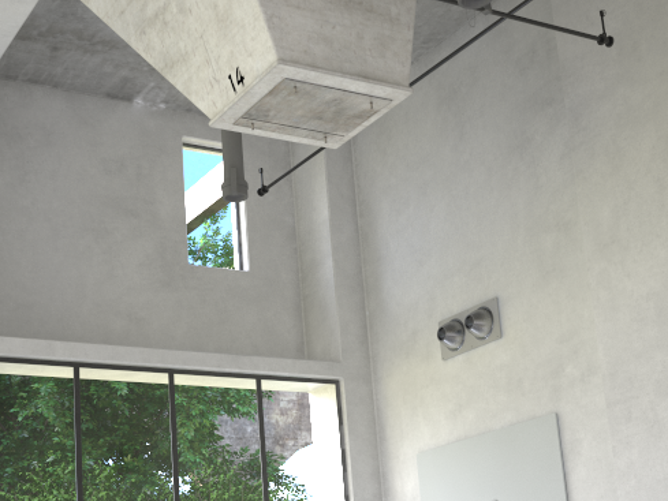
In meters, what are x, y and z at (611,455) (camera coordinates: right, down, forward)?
(2.62, 1.95, 11.43)

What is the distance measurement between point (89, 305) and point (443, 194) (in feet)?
14.2

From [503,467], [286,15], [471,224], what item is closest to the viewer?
[286,15]

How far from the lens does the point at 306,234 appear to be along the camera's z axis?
1578 centimetres

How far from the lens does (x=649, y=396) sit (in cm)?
1055

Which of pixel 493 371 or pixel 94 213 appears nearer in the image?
pixel 493 371

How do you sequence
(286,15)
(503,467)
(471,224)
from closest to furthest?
(286,15), (503,467), (471,224)

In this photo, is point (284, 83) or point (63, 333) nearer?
point (284, 83)

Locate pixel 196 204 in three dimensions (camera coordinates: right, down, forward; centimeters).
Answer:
(-472, -157, 4104)

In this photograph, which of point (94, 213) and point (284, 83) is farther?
point (94, 213)

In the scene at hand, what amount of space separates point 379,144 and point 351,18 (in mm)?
6057

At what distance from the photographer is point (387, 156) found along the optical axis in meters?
15.2

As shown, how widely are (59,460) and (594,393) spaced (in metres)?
21.1

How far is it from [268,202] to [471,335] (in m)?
3.82

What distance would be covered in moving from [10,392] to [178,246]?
1874 cm

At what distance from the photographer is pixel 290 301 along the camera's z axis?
15.6 meters

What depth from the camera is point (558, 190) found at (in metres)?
12.5

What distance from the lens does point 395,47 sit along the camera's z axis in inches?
375

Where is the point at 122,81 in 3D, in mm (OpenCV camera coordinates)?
(-2583, -2050, 14713)

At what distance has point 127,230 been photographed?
48.0ft

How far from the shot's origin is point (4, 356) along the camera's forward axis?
1249 cm

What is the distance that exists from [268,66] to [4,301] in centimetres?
585

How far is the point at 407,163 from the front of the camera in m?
14.8
